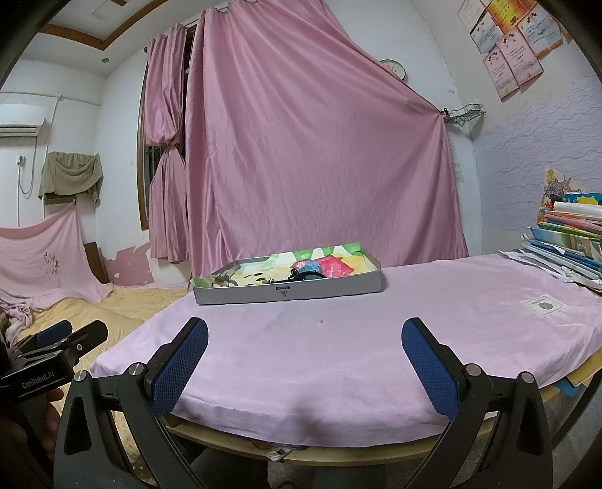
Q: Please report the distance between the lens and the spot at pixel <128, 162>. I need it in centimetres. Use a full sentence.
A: The spot at pixel <128, 162> is at a depth of 158.2 cm.
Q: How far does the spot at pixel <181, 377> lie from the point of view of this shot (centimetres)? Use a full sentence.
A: The range from the camera to the spot at pixel <181, 377> is 7.6 cm.
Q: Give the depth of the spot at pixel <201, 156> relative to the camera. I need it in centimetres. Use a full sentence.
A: The range from the camera to the spot at pixel <201, 156> is 122.8 cm.
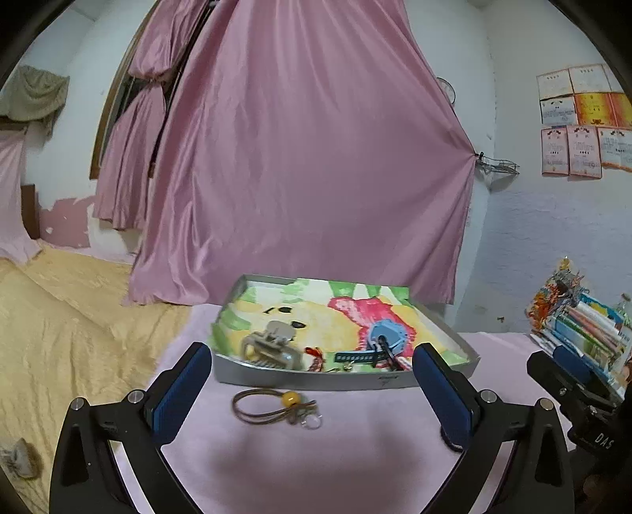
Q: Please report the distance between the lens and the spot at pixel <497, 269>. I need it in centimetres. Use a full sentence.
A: The spot at pixel <497, 269> is at a depth of 111.2 cm.
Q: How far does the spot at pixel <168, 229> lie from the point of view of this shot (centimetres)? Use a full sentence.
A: The range from the camera to the spot at pixel <168, 229> is 86.2 cm.
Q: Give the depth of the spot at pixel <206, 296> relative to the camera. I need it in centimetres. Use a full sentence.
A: The range from the camera to the spot at pixel <206, 296> is 75.9 cm.
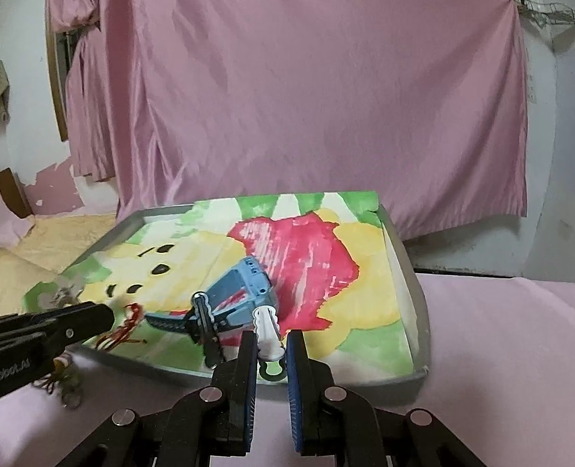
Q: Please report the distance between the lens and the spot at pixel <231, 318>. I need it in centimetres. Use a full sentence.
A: The spot at pixel <231, 318> is at a depth of 19.3 cm.
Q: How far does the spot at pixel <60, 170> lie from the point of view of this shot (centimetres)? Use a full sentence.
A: The range from the camera to the spot at pixel <60, 170> is 142.8 cm.
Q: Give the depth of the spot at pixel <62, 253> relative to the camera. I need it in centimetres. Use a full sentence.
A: The range from the camera to the spot at pixel <62, 253> is 108.0 cm.
